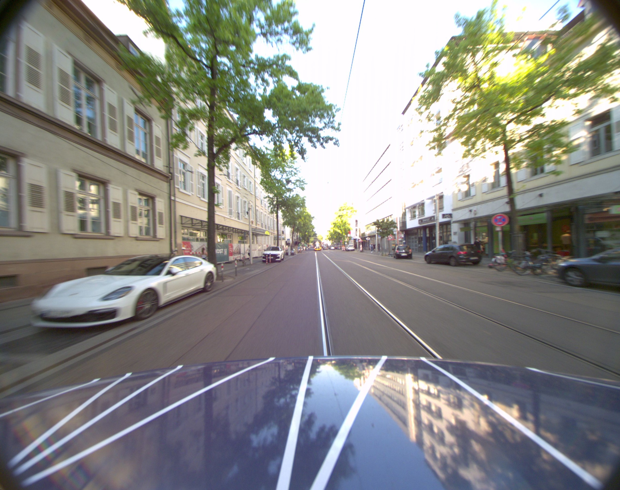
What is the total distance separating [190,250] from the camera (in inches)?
601

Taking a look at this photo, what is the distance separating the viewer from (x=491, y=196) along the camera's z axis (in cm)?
1683

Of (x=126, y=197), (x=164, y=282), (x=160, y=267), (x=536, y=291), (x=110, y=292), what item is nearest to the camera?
(x=110, y=292)

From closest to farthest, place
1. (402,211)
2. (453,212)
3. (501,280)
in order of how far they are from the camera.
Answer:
1. (501,280)
2. (453,212)
3. (402,211)

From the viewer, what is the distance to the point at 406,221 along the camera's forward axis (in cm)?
3348

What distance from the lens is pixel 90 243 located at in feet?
29.6

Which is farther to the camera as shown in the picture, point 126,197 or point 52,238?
point 126,197

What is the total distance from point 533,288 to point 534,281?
66.6 inches

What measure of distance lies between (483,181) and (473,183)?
1188 millimetres

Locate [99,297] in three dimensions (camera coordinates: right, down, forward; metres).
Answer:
(-4.47, 1.05, 4.60)

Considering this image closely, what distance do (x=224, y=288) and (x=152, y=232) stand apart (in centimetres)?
686

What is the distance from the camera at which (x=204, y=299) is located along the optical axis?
7510 mm

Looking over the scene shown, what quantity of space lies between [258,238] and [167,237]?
21413mm

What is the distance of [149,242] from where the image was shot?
12138 mm

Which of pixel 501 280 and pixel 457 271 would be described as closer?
pixel 501 280

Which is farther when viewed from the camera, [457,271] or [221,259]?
[221,259]

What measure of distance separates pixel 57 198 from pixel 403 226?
36.0 m

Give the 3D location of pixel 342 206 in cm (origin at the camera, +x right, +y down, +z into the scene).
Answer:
(917, -1202, 6422)

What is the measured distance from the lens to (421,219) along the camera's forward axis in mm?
27807

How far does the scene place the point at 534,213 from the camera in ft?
45.2

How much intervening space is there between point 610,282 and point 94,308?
43.3ft

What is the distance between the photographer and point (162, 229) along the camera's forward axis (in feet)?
43.1

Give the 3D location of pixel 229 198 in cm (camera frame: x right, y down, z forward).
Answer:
(-882, -532, 2360)
